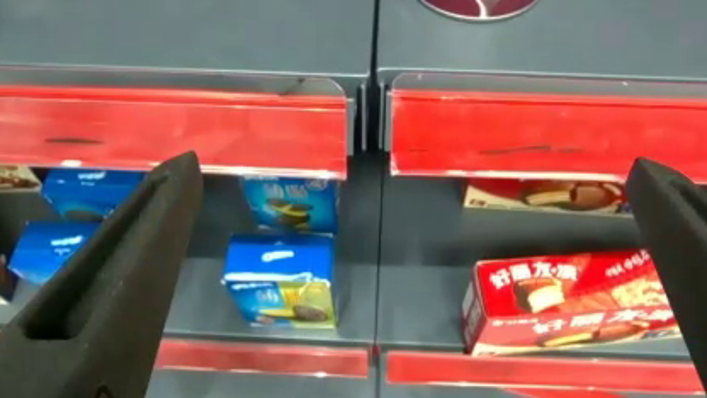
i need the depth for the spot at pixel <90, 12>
Estimated at 11.3in.
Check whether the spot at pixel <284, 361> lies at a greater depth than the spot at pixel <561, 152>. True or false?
True.
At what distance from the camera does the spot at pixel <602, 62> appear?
The camera is 8.9in from the spot at pixel <602, 62>.
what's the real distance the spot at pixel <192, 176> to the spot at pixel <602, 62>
Roughly 7.2in in a straight line.
